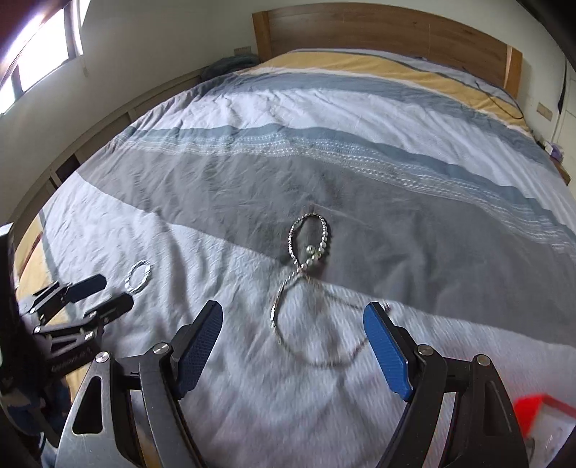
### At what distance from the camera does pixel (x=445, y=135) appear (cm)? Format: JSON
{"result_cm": 34}

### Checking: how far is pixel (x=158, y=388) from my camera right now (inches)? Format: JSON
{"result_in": 2}

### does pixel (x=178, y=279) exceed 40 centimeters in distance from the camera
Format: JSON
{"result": false}

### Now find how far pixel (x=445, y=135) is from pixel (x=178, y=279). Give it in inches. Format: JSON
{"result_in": 20}

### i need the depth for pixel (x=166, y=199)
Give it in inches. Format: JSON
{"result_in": 11}

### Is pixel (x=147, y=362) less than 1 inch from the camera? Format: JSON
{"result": false}

